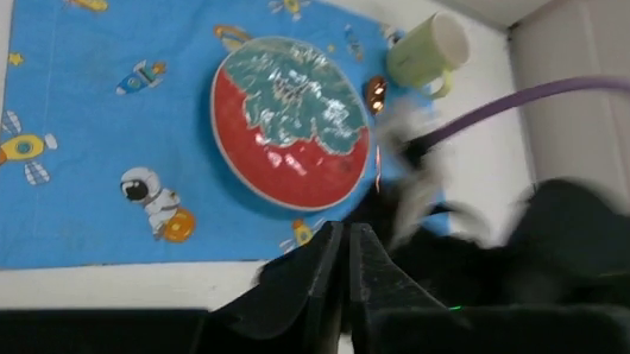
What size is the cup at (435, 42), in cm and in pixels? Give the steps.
Real size ≈ 11.2 cm
Edge pixels: (410, 85), (451, 16)
Size in the image = √((451 - 410)² + (85 - 16)²) = 80 px
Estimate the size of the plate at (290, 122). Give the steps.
Real size ≈ 21.1 cm
Edge pixels: (236, 51), (344, 198)
Size in the image = √((344 - 236)² + (198 - 51)²) = 182 px
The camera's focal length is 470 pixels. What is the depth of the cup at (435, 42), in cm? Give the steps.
Distance = focal length · real size / size in the image = 470 · 11.2 / 80 = 65.8 cm
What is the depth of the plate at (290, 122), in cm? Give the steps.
Distance = focal length · real size / size in the image = 470 · 21.1 / 182 = 54.5 cm
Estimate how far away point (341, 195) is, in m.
0.56
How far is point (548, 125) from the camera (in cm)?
95.3
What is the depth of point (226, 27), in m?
0.54
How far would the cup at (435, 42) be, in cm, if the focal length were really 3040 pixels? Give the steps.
Distance = focal length · real size / size in the image = 3040 · 11.2 / 80 = 425.6 cm
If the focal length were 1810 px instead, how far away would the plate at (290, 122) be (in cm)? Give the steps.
Distance = focal length · real size / size in the image = 1810 · 21.1 / 182 = 209.8 cm
